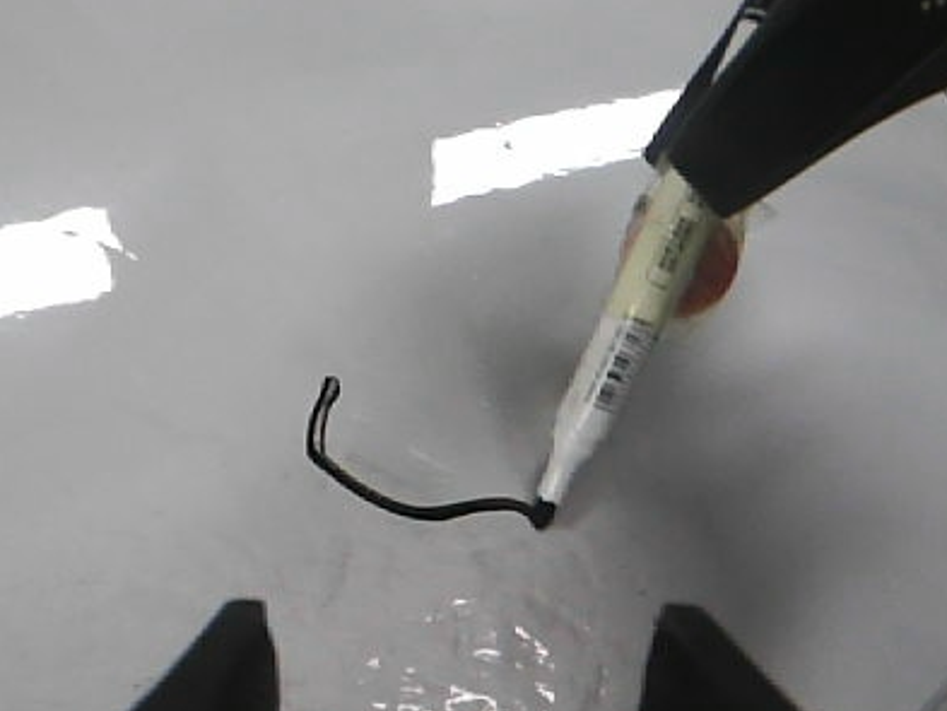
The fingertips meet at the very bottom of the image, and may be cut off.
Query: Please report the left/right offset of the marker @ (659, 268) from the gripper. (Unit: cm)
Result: 5.0 centimeters to the right
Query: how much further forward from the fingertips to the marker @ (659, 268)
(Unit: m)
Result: about 0.170 meters
